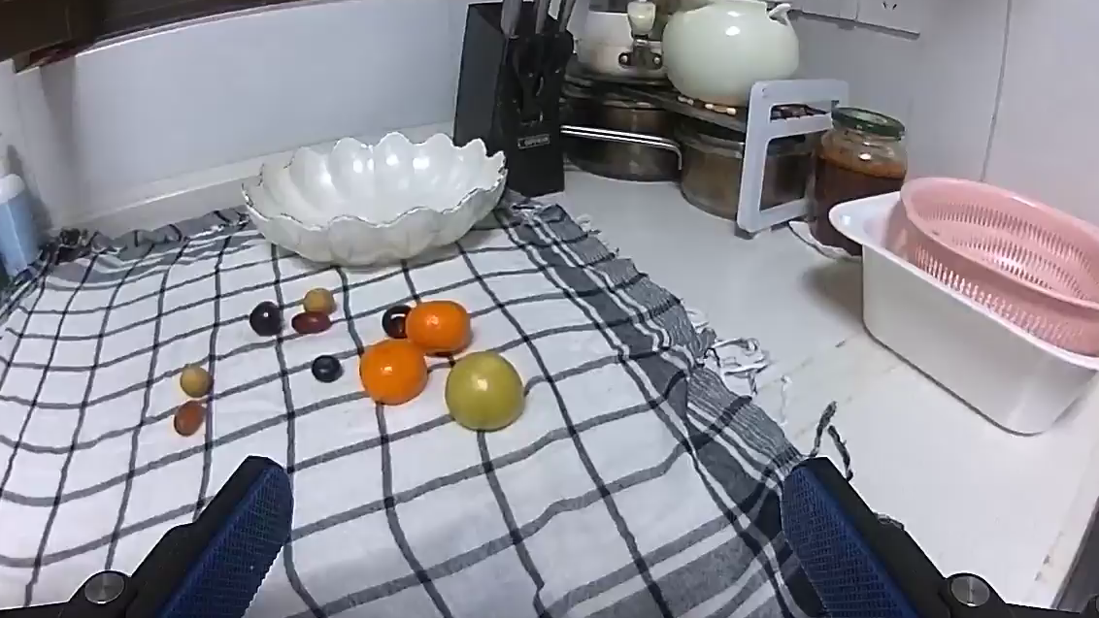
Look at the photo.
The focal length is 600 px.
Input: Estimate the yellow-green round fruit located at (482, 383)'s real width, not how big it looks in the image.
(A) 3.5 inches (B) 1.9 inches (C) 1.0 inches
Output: B
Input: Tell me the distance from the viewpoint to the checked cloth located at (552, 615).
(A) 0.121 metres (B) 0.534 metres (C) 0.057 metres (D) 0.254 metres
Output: D
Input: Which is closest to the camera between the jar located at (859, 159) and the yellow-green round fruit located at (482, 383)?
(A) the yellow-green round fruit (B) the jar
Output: A
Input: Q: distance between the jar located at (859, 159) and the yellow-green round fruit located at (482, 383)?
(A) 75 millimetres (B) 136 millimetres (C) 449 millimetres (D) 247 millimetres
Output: C
